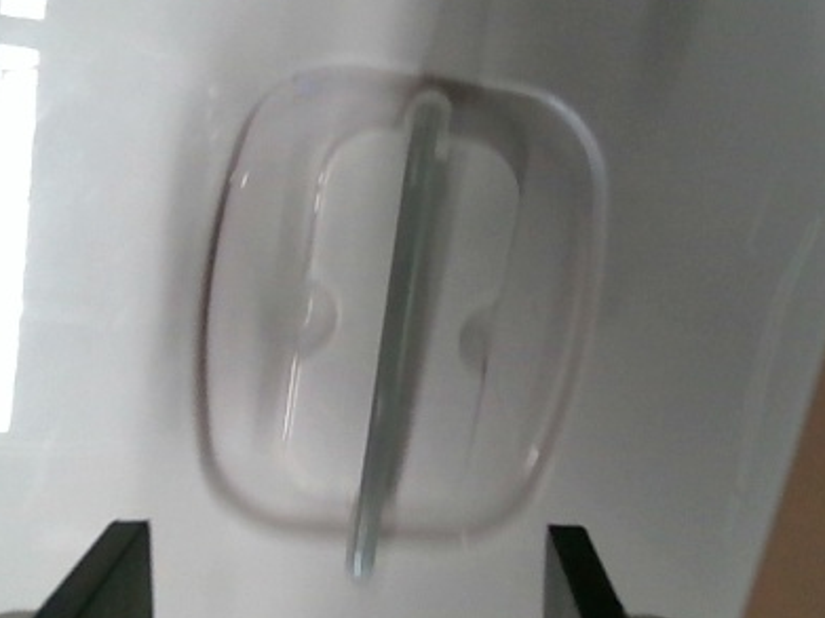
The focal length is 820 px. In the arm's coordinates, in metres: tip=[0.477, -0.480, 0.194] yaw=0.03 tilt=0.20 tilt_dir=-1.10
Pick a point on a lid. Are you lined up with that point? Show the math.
Lid: at (332, 256)
Going straight down, the gripper lands at: (341, 396)
Error right in the picture ≈ -0.001 m
Error up in the picture ≈ 0.042 m
Picture right, in the arm's axes = (cos(yaw), sin(yaw)) = (cos(0.03), sin(0.03)) = (1.000, 0.030)
Picture up, in the arm's axes = (-sin(yaw), cos(yaw)) = (-0.030, 1.000)
Move = error right × picture right + error up × picture up = -0.001 × (1.000, 0.030) + 0.042 × (-0.030, 1.000) = (-0.002, 0.042) m
New position = tip + move = (0.477, -0.480) + (-0.002, 0.042) = (0.475, -0.438) m
Distance to move = √((-0.002)² + 0.042²) = 0.042 m
Lined up (within 0.02 m)? 0.042 ≥ 0.02, so no
